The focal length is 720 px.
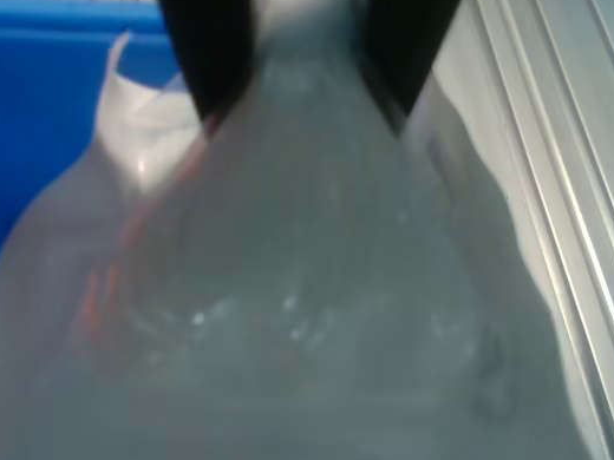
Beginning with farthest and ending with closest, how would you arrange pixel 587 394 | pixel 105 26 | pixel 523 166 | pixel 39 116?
pixel 523 166 > pixel 587 394 > pixel 39 116 > pixel 105 26

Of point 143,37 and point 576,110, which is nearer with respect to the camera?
point 143,37

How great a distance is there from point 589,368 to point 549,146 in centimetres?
12.2

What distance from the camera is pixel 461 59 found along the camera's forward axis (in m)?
0.41

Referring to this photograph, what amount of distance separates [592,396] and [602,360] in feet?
0.07

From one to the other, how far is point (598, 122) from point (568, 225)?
7.5 cm

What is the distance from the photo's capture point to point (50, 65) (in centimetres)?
22.2

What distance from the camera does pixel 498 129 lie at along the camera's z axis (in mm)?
393

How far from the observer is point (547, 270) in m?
0.36

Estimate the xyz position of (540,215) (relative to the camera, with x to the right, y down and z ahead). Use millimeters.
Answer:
(119, -8, 374)

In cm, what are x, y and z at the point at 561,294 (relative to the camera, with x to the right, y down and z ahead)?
(12.3, 3.1, 35.6)

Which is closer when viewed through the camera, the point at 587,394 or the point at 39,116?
the point at 39,116

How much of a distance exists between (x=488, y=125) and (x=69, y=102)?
0.770 ft

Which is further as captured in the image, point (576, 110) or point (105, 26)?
point (576, 110)

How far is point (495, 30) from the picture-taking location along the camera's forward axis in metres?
0.43

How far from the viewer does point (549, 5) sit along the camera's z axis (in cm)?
44.6

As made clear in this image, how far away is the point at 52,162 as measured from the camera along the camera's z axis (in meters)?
0.27

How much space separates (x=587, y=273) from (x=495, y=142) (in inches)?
3.21

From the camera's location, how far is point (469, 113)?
1.290 feet

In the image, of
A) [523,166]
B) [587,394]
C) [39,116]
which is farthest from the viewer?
[523,166]

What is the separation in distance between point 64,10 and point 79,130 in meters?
0.06

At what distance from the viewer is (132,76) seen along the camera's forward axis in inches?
9.11

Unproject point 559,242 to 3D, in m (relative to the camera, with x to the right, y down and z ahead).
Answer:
(0.126, 0.006, 0.369)
